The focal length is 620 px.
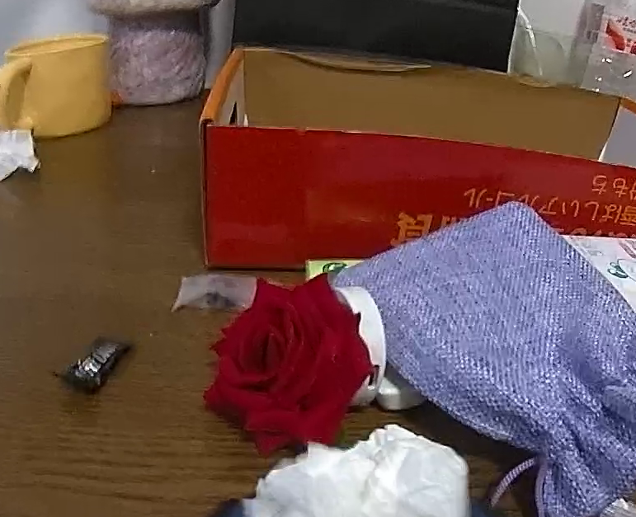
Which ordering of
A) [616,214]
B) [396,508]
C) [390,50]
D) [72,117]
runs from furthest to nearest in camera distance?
[390,50] > [72,117] > [616,214] > [396,508]

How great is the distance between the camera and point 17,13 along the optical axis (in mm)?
637

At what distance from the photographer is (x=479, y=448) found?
0.20 m

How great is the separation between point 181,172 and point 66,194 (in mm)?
80

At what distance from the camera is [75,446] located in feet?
0.61

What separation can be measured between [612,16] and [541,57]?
0.308 feet

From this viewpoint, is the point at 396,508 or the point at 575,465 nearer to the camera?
the point at 396,508

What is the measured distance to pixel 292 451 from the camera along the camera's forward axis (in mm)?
191

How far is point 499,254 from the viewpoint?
0.23 m

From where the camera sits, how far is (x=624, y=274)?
0.23 m

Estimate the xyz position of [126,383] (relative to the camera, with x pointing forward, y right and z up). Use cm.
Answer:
(21.7, -7.1, -4.4)

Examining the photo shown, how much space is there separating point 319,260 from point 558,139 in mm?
322

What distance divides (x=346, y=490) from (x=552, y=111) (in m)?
0.43

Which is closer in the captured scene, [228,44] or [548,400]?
[548,400]

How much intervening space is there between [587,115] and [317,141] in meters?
0.33

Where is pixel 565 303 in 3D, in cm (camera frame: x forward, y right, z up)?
(20.7, 8.8, -1.4)

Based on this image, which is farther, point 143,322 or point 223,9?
point 223,9

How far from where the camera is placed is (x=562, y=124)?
1.606ft

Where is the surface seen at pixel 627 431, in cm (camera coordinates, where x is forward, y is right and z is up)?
(15.2, 8.6, -4.6)

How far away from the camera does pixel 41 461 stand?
0.18 meters

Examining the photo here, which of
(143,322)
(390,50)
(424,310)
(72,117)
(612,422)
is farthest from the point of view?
(390,50)

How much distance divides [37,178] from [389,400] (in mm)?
315

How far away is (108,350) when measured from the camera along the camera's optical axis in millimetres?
222
